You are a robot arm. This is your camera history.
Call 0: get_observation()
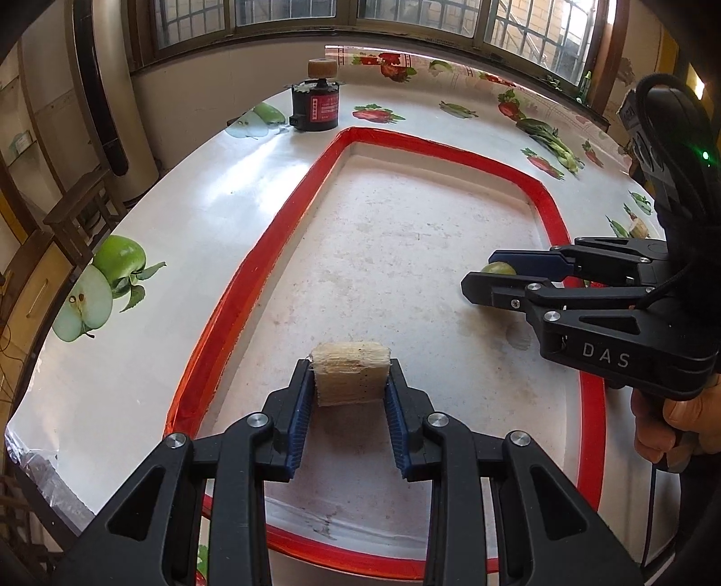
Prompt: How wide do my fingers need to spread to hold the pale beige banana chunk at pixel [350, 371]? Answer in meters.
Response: Approximately 0.029 metres.

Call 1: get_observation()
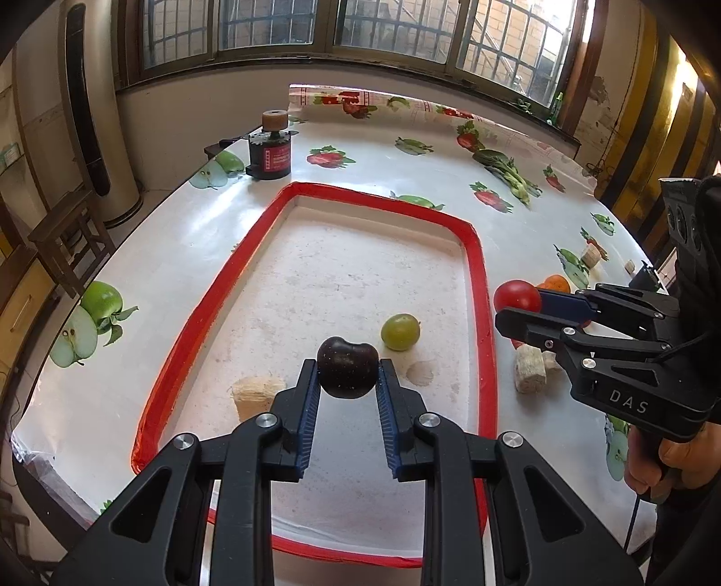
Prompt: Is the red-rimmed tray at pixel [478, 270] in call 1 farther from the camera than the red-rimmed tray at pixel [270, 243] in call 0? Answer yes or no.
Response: Yes.

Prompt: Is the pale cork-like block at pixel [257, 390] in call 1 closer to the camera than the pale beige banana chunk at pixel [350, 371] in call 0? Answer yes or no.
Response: No.

